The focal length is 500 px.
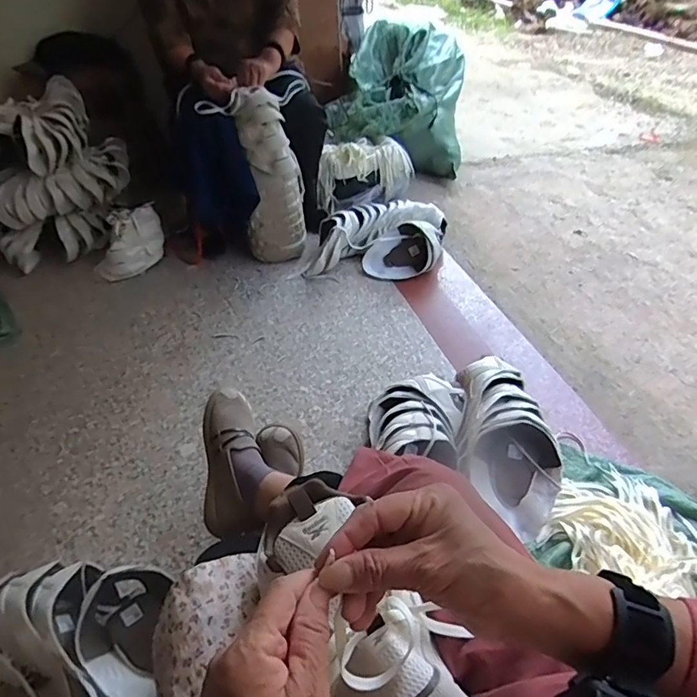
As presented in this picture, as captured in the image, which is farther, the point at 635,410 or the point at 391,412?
the point at 635,410

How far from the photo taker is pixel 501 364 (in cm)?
102.3

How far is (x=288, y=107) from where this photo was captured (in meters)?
1.37

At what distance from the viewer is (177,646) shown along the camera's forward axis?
1.351 feet

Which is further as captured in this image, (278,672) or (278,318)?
(278,318)

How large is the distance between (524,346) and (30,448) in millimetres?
1168

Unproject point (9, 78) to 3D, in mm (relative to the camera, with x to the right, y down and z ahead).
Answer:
(-1203, -959, 1757)

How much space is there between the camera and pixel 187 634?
1.357ft

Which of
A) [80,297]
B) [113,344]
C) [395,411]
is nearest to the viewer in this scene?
[395,411]

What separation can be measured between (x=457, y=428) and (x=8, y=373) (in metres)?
1.10

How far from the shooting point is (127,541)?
2.975ft

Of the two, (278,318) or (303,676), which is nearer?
(303,676)

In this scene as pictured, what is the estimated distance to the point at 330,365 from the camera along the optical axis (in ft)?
3.99

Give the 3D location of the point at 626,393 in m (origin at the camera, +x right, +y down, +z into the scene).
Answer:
(0.668, 0.109, 1.191)

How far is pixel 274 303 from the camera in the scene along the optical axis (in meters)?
1.40

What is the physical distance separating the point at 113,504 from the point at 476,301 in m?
1.02

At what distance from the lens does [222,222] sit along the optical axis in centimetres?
150.1

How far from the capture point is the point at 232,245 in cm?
156.7

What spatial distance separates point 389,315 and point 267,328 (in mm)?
331

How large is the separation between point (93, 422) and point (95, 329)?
1.143 ft

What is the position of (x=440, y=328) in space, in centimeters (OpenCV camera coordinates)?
(25.8, -5.7, 138.5)

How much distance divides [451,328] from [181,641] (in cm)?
108.9

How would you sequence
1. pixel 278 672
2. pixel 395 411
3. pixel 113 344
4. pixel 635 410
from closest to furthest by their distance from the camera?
pixel 278 672
pixel 395 411
pixel 635 410
pixel 113 344
